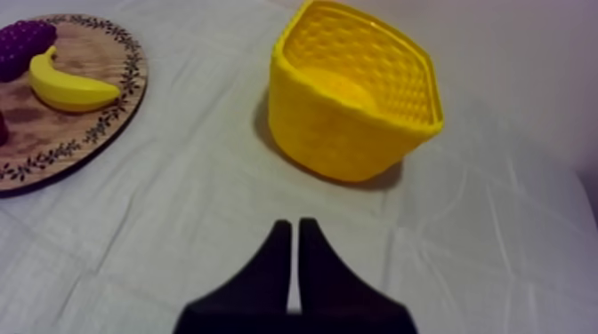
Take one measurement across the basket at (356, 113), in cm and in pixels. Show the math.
True span ≈ 15.8 cm
Opposite edges: (273, 54), (425, 141)
Apparent span = √((425 - 273)² + (141 - 54)²) = 175 px
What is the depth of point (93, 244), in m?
0.24
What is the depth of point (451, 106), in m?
0.58
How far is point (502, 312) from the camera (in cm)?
33.7
